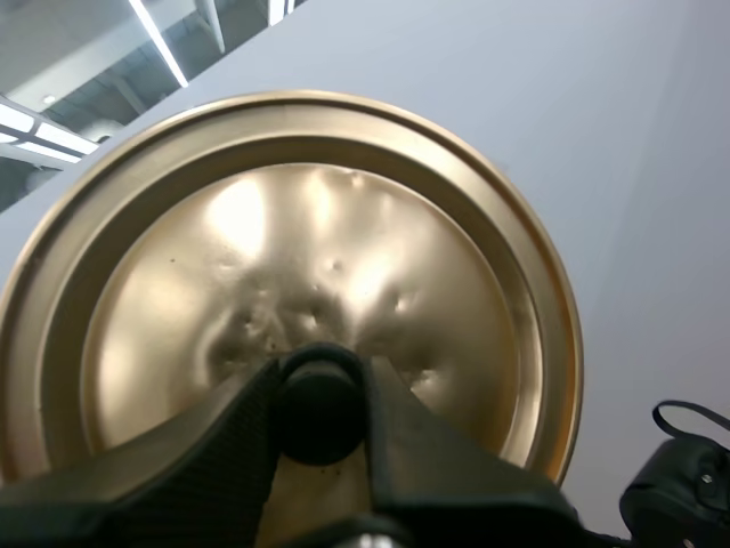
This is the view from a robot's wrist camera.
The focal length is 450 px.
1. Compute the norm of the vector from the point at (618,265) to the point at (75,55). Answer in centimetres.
288 centimetres
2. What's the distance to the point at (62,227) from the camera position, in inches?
6 inches
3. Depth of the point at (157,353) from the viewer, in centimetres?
16 centimetres
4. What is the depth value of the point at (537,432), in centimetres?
17 centimetres
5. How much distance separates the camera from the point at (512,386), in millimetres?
173 millimetres
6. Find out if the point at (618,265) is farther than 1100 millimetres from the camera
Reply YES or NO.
NO
